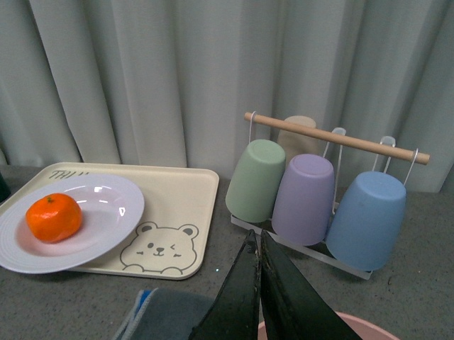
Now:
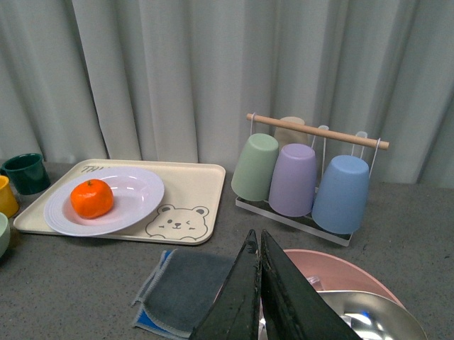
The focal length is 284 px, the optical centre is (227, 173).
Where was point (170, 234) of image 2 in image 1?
[150, 264]
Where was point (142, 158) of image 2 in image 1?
[121, 160]
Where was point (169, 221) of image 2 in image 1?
[150, 245]
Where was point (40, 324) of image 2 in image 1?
out of view
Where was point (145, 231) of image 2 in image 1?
[119, 259]
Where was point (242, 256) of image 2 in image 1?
on the gripper
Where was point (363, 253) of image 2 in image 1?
[388, 289]
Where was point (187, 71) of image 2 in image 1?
[171, 59]
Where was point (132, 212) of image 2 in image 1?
[104, 234]
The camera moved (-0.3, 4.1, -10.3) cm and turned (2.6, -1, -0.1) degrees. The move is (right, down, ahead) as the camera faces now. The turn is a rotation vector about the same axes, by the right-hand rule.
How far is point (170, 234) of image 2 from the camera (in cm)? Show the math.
In image 1: (150, 264)
Lens distortion: small
Corrected for the turn = (150, 264) rotated by (-2.6, 1, 0.1) degrees = (154, 278)
Disparity in y = 278 - 234 = 44 px
Pixels from centre = 278 - 173 = 105 px
Depth = (focal length × move down - pixels from centre × move ahead) / disparity = (284 × 4.1 - 105 × (-10.3)) / 44 = (1164.4 - (-1081.5)) / 44 = 2245.9 / 44 = 51.0 cm
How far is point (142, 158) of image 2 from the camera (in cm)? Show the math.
In image 1: (121, 160)
Lens distortion: small
Corrected for the turn = (121, 160) rotated by (-2.6, 1, 0.1) degrees = (127, 173)
Disparity in x = 127 - 142 = -15 px
Pixels from centre = 127 - 227 = -100 px
Depth = (focal length × move right - pixels from centre × move ahead) / disparity = (284 × (-0.3) - (-100) × (-10.3)) / (-15) = (-85.2 - 1030) / (-15) = -1115.2 / (-15) = 74.3 cm
